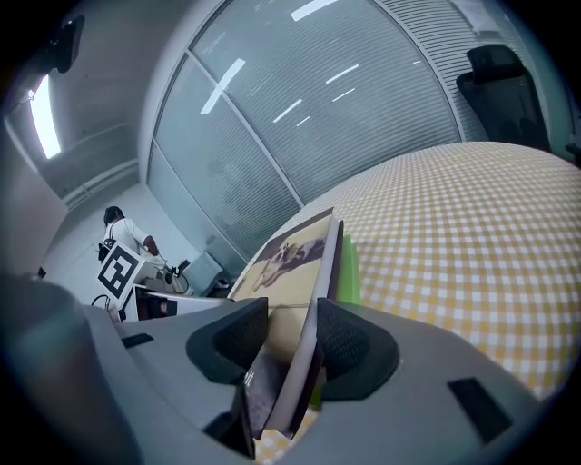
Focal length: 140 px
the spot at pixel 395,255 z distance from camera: 174 millimeters
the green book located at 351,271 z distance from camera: 179 millimeters
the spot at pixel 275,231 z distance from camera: 1190 millimeters
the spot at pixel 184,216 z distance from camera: 1626 millimeters
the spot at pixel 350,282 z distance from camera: 166 millimeters
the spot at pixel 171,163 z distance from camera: 1142 millimeters
